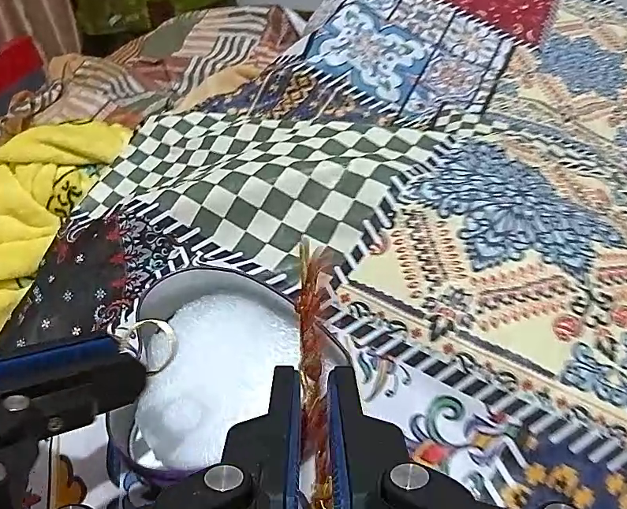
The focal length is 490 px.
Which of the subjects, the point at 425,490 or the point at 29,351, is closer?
the point at 425,490

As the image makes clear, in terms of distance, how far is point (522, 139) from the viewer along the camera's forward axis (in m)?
0.35

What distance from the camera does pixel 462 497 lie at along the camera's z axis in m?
0.07

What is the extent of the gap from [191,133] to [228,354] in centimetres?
23.8

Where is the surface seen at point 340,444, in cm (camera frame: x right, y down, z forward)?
(0.5, 3.6, 8.7)

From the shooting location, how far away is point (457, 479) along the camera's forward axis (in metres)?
0.18

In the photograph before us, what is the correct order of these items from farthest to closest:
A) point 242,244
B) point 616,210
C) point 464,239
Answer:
1. point 616,210
2. point 242,244
3. point 464,239

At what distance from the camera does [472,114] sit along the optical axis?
1.531ft

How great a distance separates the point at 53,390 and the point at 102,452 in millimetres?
84

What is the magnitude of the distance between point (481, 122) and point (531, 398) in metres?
0.31

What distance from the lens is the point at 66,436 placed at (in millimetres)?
194

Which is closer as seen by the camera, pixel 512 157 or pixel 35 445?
pixel 35 445

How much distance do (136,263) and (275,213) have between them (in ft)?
0.28

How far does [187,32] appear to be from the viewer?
1.00 meters

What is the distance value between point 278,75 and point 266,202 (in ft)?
0.88

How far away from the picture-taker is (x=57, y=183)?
0.43m

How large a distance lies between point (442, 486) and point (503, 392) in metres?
0.13

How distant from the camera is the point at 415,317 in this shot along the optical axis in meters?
0.22

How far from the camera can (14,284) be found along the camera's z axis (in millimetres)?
383

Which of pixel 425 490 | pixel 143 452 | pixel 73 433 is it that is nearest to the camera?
pixel 425 490

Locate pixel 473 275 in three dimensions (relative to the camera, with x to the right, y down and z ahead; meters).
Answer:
(0.078, 0.010, 0.227)

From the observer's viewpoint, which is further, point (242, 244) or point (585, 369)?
point (242, 244)

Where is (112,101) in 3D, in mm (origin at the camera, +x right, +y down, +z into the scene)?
(-345, -266, 760)
